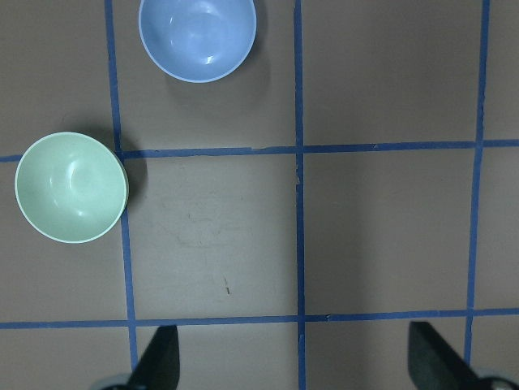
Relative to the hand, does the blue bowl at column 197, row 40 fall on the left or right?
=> Should be left.
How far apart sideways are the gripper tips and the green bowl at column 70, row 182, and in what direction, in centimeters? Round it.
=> 27 cm left, roughly.
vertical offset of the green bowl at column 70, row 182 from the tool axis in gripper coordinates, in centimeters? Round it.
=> You'd move 4 cm up.
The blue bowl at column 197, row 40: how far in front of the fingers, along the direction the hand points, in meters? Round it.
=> The blue bowl at column 197, row 40: 0.34 m.
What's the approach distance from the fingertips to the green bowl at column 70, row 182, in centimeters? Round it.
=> Something like 35 cm.
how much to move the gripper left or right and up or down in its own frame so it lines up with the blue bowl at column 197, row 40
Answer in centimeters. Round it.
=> It's 10 cm left and 22 cm up in the gripper's frame.
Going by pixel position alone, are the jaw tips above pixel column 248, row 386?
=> Yes.
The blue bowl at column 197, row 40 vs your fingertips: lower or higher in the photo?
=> The blue bowl at column 197, row 40 is higher in the photo.
